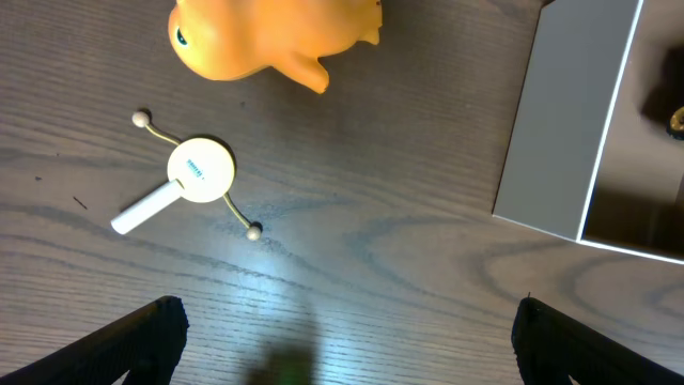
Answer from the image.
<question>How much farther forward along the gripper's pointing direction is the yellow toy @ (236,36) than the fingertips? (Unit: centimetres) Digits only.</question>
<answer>16.3</answer>
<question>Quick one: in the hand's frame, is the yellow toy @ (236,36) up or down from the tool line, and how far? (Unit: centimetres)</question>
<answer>up: 6.5</answer>
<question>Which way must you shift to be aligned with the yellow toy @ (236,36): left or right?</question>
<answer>left</answer>
